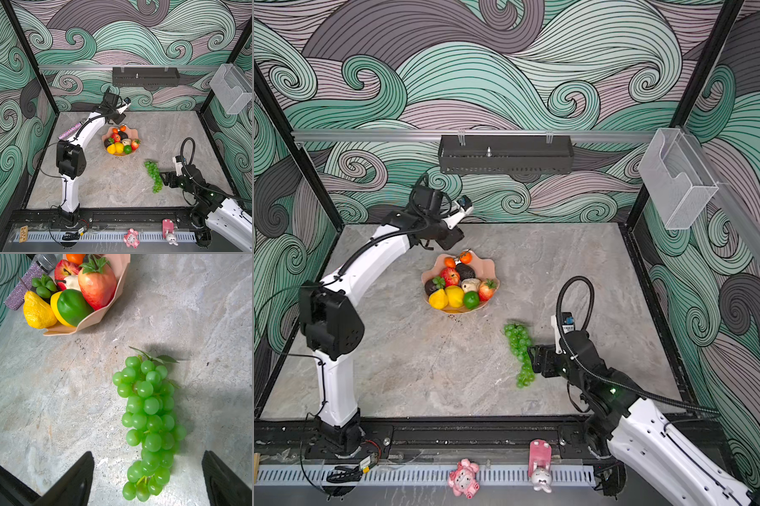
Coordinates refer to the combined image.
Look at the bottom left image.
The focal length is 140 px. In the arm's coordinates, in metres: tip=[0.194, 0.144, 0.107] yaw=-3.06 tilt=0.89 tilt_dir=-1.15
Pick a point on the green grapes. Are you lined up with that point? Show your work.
Green grapes: pixel (149, 420)
Going straight down, the gripper lands at: (170, 449)
Error right in the picture ≈ -0.017 m
Error up in the picture ≈ 0.028 m
Picture right, in the arm's axes = (cos(yaw), sin(yaw)) = (cos(-3.06), sin(-3.06)) = (-0.997, -0.082)
Picture up, in the arm's axes = (-sin(yaw), cos(yaw)) = (0.082, -0.997)
Move = error right × picture right + error up × picture up = -0.017 × (-0.997, -0.082) + 0.028 × (0.082, -0.997) = (0.019, -0.027) m
Target = tip + move = (0.194, 0.144) + (0.019, -0.027) = (0.213, 0.117) m
Length of the move = √(0.019² + (-0.027)²) = 0.033 m
Lined up (within 0.02 m)? 0.033 ≥ 0.02, so no
